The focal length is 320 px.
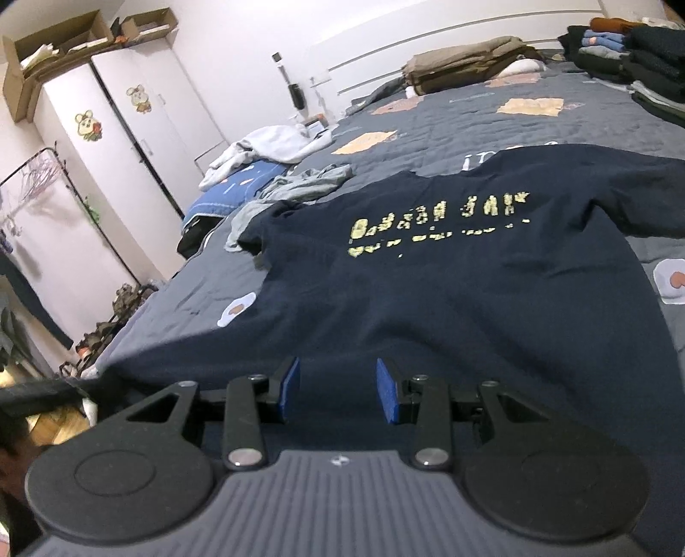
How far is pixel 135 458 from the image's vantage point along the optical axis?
0.05m

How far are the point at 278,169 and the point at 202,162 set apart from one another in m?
1.41

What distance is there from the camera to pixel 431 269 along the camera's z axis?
325mm

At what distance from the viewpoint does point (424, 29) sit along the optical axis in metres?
1.26

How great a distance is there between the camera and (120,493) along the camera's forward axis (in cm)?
3.8

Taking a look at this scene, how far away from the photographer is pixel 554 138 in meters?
0.47

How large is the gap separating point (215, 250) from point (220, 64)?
204.8 centimetres

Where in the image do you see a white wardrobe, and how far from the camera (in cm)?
(128,150), 163.6 cm

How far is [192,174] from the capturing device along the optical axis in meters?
2.09

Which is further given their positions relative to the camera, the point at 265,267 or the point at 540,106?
the point at 540,106

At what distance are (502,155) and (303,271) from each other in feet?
1.14

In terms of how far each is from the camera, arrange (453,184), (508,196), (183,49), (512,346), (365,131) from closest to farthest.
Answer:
1. (512,346)
2. (508,196)
3. (453,184)
4. (365,131)
5. (183,49)

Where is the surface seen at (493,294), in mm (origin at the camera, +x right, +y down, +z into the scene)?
(137, 6, 258)

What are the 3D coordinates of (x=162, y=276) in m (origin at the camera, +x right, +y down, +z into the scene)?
(-1.200, -0.072, 1.921)

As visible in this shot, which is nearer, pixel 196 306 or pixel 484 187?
pixel 484 187

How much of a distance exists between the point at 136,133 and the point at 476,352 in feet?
7.72

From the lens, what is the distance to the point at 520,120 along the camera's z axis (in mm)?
613

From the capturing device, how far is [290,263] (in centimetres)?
43.3
